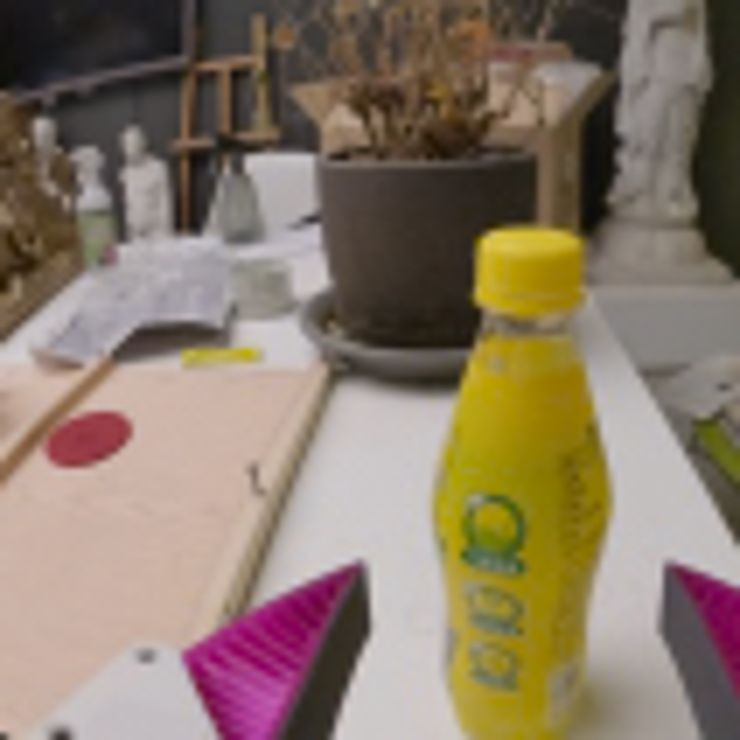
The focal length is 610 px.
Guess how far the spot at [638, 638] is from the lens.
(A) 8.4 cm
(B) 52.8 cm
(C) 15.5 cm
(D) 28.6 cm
D
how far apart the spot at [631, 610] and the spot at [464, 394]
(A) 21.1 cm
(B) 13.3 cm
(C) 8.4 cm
A
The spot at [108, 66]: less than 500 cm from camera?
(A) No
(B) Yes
B
